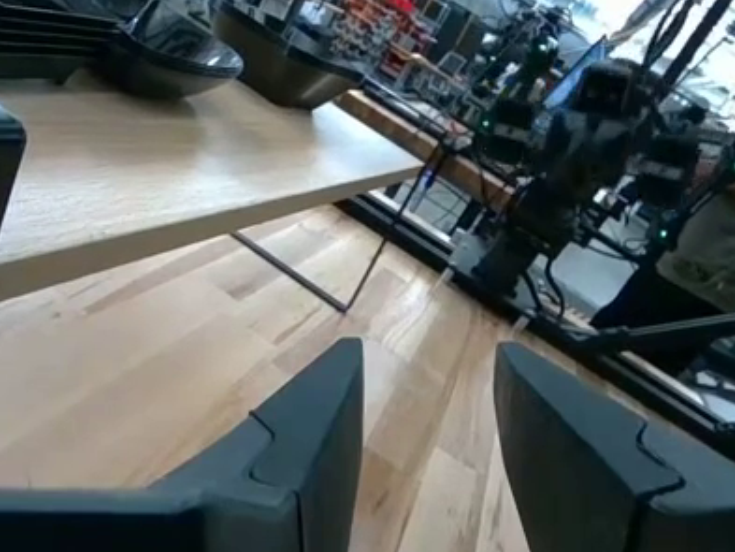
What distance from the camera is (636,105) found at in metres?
0.57

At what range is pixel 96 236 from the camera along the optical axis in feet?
0.56

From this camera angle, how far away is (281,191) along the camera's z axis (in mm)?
270

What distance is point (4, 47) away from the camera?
195 millimetres

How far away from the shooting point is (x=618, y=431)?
0.07 metres

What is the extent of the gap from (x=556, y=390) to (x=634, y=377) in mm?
777

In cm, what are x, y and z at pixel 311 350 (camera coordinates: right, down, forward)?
(-3.9, 5.3, 43.3)

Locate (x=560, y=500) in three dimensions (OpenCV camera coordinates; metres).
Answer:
(0.025, 0.029, 0.078)

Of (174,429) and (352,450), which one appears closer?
(352,450)

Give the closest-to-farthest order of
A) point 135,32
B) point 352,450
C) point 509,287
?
point 352,450 → point 135,32 → point 509,287

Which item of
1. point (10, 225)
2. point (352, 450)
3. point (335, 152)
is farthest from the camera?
point (335, 152)

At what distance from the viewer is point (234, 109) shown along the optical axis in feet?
1.11

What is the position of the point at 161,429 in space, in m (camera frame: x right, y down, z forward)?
(-0.103, 0.077, 0.307)

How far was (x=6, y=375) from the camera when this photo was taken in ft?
0.94

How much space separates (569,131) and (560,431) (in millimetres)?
559

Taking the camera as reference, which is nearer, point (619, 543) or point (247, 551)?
point (247, 551)

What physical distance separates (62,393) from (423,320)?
339 mm

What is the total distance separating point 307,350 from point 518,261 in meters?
0.41

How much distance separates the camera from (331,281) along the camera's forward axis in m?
0.54

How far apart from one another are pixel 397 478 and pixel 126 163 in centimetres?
24.2

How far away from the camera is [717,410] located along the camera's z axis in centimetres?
81.1

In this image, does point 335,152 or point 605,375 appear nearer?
point 335,152

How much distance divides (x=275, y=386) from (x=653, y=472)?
1.093ft
